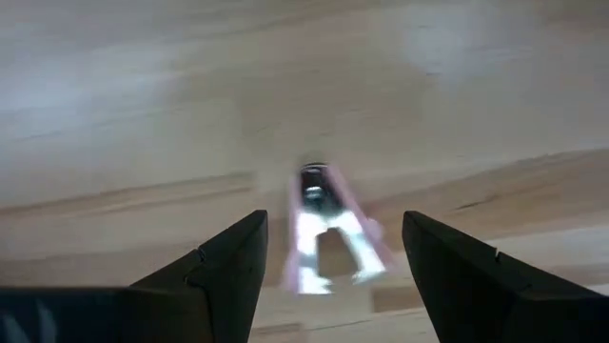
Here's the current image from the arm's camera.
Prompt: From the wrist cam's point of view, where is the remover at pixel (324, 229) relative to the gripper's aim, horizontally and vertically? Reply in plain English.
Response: Lining up the fingers on the remover at pixel (324, 229) means moving them 0.2 centimetres left and 1.6 centimetres down.

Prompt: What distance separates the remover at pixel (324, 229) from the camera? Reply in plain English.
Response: The remover at pixel (324, 229) sits 14.2 centimetres from the camera.

